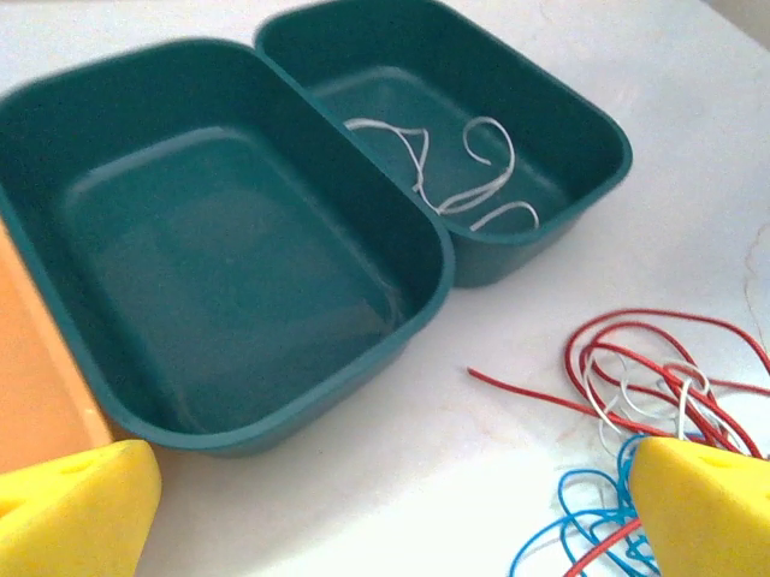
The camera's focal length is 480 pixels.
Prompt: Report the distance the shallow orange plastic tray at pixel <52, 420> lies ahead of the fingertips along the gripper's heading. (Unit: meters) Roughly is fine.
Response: 0.10

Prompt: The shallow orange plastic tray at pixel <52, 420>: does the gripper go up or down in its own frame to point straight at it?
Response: down

